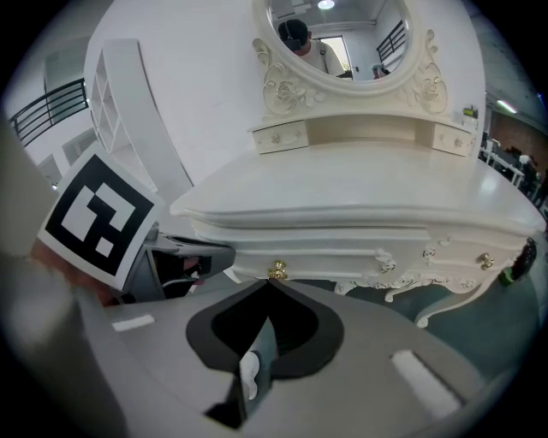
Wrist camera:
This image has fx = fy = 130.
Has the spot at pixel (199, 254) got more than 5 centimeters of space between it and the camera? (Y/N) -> Y
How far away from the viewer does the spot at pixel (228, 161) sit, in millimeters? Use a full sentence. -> The camera is separated from the spot at pixel (228, 161) by 624 millimeters.
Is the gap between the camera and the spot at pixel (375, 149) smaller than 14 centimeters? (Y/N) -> N
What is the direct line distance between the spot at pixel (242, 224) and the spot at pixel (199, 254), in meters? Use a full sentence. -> Measured point to point, the spot at pixel (242, 224) and the spot at pixel (199, 254) are 0.073 meters apart.
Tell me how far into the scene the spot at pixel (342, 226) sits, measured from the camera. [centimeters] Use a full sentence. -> From the lens, the spot at pixel (342, 226) is about 13.3 centimeters away.
